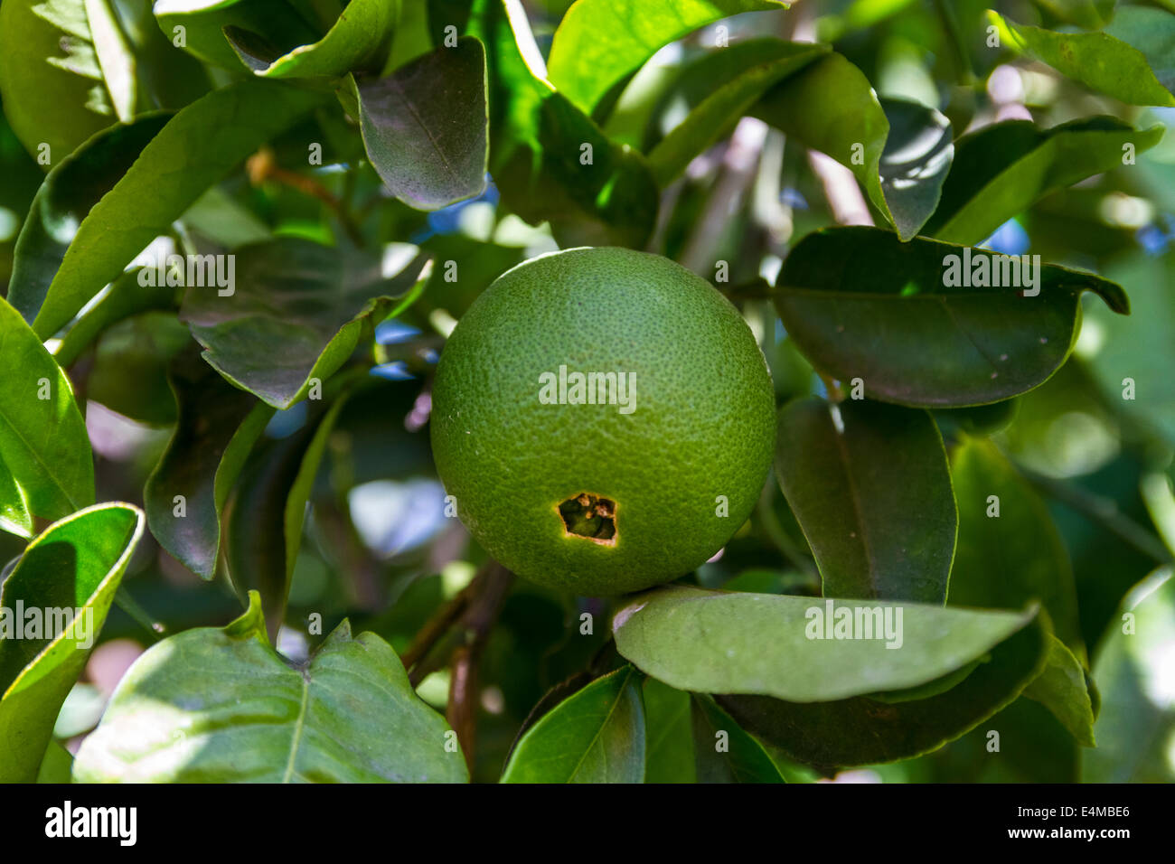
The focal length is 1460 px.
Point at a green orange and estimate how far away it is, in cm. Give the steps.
Location: (615, 446)
Endpoints: (540, 258), (664, 579)
Span in pixels = sqrt((664 - 540)^2 + (579 - 258)^2) = 344 px
True span: about 7.4 cm
Distance = focal length * true span / span in pixels = 1460 * 7.4 / 344 = 31.4 cm
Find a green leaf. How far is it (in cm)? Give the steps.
Location: (799, 642)
Endpoints: (615, 638), (1021, 628)
Span in pixels = sqrt((1021 - 615)^2 + (638 - 628)^2) = 406 px
True span: about 7.5 cm
Distance = focal length * true span / span in pixels = 1460 * 7.5 / 406 = 27.0 cm
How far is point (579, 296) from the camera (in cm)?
31.7
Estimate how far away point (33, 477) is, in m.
0.33
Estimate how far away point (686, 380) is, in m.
0.31
